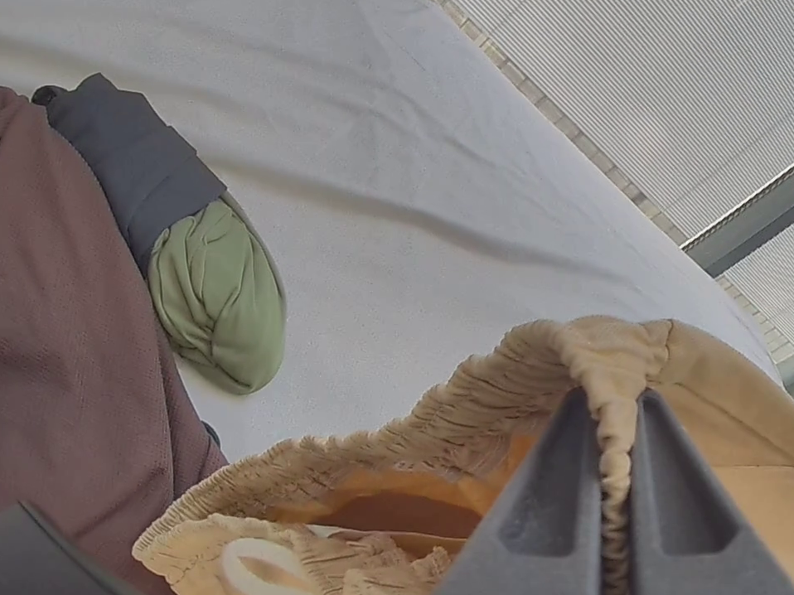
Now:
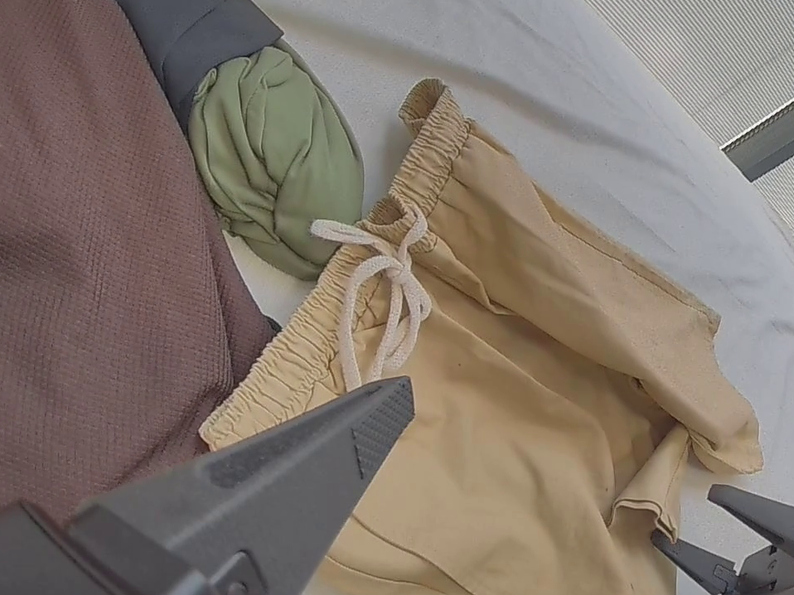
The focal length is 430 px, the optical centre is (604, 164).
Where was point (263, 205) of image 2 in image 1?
[202, 336]
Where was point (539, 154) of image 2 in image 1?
[470, 275]
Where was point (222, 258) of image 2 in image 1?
[171, 376]
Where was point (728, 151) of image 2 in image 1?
[704, 239]
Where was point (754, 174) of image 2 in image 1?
[729, 261]
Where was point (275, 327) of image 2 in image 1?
[211, 431]
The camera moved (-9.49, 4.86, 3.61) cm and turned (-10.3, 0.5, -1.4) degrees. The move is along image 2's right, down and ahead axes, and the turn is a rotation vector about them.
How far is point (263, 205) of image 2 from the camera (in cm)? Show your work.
In image 1: (202, 336)
Lens distortion: too large to triangulate
Estimated depth ≈ 18.6 cm
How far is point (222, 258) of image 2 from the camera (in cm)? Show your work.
In image 1: (171, 376)
Lens distortion: too large to triangulate
Estimated depth ≈ 15.9 cm
